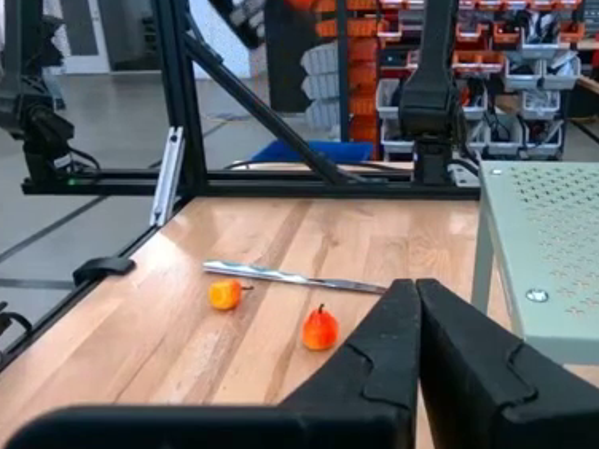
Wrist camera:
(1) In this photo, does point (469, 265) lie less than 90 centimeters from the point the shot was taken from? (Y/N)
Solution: Y.
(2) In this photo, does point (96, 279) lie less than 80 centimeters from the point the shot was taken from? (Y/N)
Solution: Y.
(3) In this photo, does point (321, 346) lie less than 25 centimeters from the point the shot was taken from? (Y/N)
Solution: N.
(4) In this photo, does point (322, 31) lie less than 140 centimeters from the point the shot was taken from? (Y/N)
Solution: N.
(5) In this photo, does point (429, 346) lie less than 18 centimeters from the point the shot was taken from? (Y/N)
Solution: Y.
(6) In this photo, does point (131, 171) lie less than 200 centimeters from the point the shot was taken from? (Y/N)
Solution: Y.
